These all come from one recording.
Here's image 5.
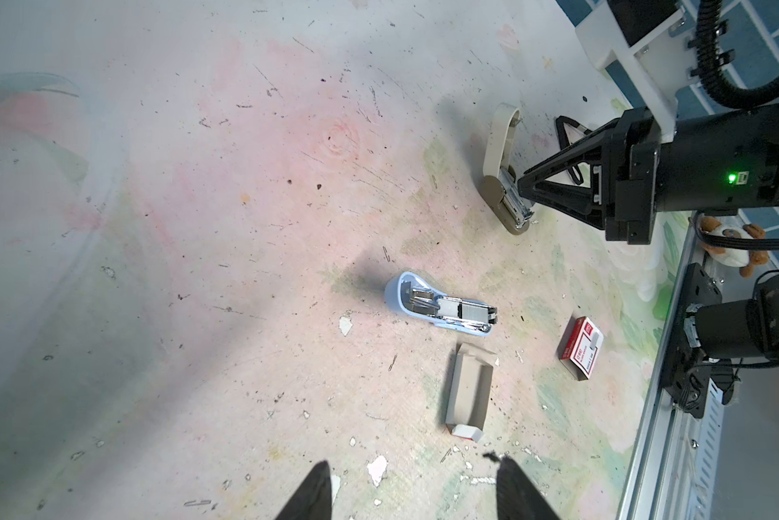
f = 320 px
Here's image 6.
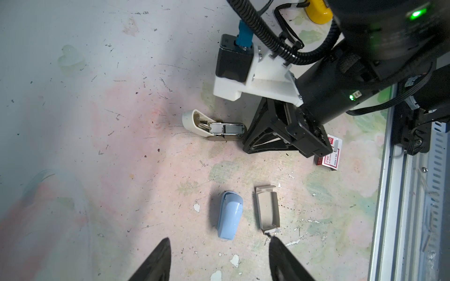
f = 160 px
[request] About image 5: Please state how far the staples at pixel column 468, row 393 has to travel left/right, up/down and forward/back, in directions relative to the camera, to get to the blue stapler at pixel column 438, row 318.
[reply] 25 mm left / 57 mm up / 14 mm back
